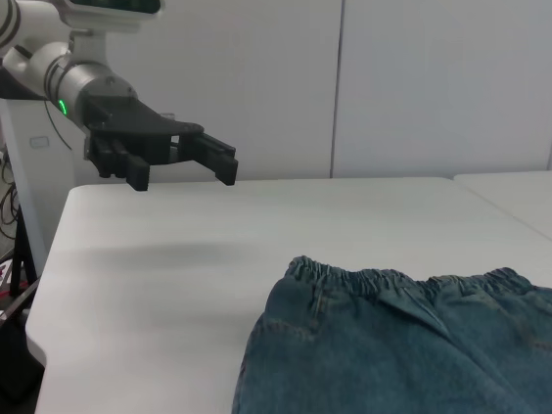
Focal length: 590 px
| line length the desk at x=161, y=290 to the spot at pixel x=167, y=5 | 16.5 in |
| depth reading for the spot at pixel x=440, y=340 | 18.9 in |
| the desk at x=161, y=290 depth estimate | 22.6 in |
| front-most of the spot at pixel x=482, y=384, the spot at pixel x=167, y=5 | the spot at pixel x=482, y=384 |
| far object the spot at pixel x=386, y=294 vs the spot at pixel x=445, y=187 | the spot at pixel x=445, y=187 |
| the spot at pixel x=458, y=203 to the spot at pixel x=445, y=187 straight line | 2.9 in |
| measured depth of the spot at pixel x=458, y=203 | 33.1 in |
